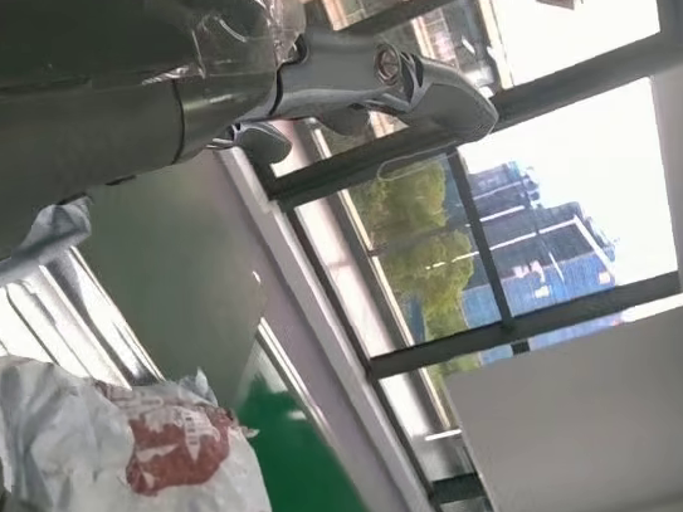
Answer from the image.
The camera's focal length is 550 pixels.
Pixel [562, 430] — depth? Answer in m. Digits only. 2.82
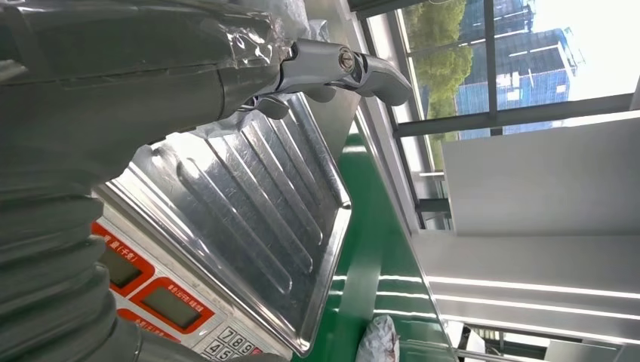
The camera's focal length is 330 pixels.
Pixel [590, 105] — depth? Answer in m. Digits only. 2.35
